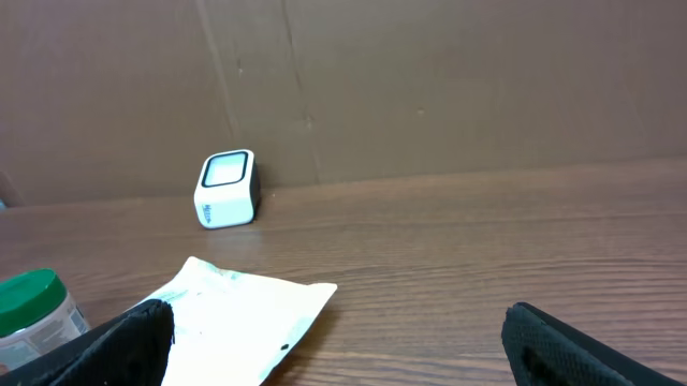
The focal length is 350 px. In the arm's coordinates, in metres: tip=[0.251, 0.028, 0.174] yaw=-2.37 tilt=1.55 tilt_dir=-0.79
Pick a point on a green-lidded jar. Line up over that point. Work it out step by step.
Green-lidded jar: at (41, 316)
Where the gripper would land: below the image
Gap right in the image ≈ -0.298 m
Gap up in the image ≈ 0.161 m
Image right, in the arm's axes = (cos(yaw), sin(yaw)) = (cos(-2.37), sin(-2.37)) = (-0.717, -0.697)
Image up, in the arm's axes = (-sin(yaw), cos(yaw)) = (0.697, -0.717)
Move = gap right · image right + gap up · image up = -0.298 · (-0.717, -0.697) + 0.161 · (0.697, -0.717) = (0.326, 0.092) m
Target = tip + move = (0.251, 0.028) + (0.326, 0.092) = (0.577, 0.120) m
Distance to move = √(0.326² + 0.092²) = 0.339 m
Already lined up (within 0.02 m)? 0.339 ≥ 0.02, so no
